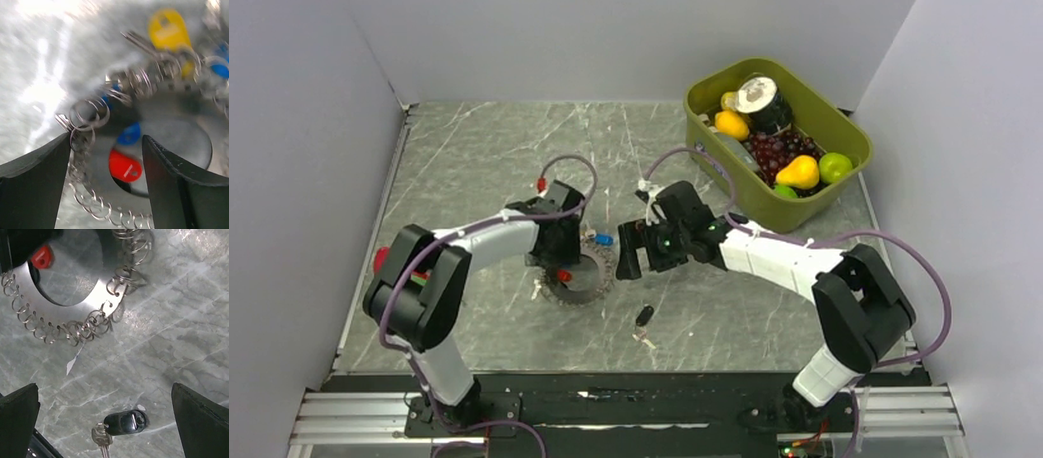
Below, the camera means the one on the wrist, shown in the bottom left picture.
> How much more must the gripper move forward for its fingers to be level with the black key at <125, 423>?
Around 0.7 inches
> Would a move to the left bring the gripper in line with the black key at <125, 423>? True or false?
False
